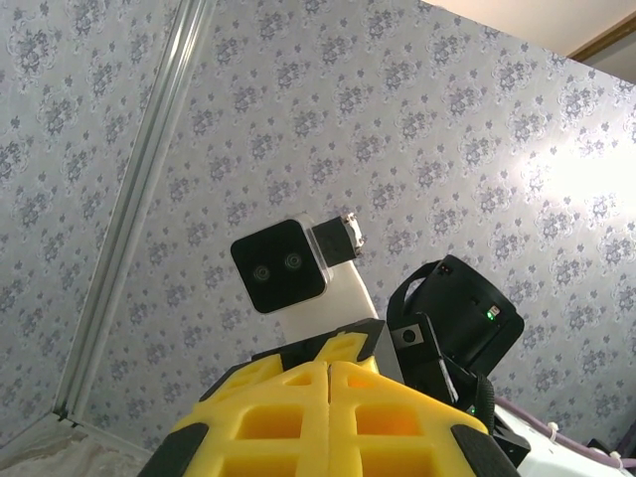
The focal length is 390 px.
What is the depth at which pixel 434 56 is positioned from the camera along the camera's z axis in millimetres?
643

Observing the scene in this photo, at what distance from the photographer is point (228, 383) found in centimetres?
15.4

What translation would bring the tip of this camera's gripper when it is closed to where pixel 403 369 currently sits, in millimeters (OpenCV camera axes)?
(37, 27, 93)

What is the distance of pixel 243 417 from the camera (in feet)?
0.23

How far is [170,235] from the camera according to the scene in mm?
731

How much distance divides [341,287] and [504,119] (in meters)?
0.58

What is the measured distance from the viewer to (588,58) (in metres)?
2.53

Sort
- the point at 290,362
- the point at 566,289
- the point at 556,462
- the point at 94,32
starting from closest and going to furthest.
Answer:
the point at 290,362, the point at 556,462, the point at 94,32, the point at 566,289

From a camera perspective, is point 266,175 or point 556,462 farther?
point 266,175

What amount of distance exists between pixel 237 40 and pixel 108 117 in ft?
0.83

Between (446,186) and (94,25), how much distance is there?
0.57 metres

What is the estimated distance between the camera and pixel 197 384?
2.531 feet

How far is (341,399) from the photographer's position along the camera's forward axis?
7.2cm

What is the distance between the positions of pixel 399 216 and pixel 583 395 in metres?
0.47

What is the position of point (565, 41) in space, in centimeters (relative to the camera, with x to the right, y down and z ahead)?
(161.4, -131.3, 255.8)

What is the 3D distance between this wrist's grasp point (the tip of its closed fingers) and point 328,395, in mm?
20

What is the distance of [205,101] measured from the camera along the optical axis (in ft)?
2.26

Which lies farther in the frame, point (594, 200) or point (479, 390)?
point (594, 200)

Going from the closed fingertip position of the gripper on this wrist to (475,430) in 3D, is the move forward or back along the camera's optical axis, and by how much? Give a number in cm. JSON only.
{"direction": "back", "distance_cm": 3.1}

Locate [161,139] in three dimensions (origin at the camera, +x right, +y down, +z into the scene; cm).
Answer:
(-28.8, -17.7, 69.2)

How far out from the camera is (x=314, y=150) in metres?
0.69

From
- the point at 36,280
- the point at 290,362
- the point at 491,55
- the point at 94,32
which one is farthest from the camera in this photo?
the point at 491,55

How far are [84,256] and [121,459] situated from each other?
37.4 cm

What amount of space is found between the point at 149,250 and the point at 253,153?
10.81 inches

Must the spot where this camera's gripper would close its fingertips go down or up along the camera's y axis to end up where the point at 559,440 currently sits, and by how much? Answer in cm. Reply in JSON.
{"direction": "down", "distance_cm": 13.8}

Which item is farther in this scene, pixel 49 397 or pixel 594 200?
pixel 49 397

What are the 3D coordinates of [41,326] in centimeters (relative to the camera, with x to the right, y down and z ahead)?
(-46.0, 14.3, 63.0)
